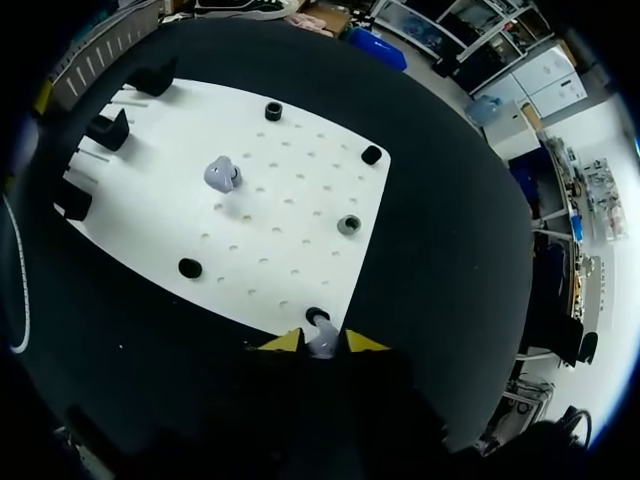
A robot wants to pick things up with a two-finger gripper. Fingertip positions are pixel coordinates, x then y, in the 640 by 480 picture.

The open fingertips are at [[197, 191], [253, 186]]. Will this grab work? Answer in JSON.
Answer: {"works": true}

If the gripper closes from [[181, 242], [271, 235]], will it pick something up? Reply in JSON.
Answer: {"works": false, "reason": "misses"}

